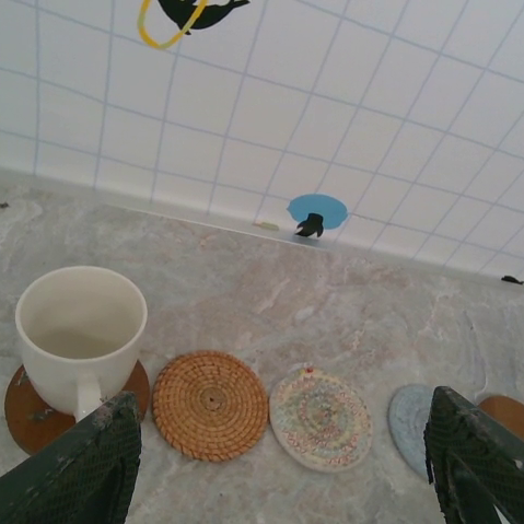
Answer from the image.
Of the brown coaster located at (x=34, y=423) and the grey-blue coaster located at (x=408, y=410), the object located closer to the end-effector's fingertips is the brown coaster.
Side of the gripper the woven coaster located at (x=209, y=399) is on (as seen in the image): left
the on-screen vertical direction for getting the brown coaster located at (x=34, y=423) to the white cup located at (x=80, y=314) is up
compared to the woven coaster located at (x=209, y=399), the white cup located at (x=80, y=314) is more to the left in this shot.
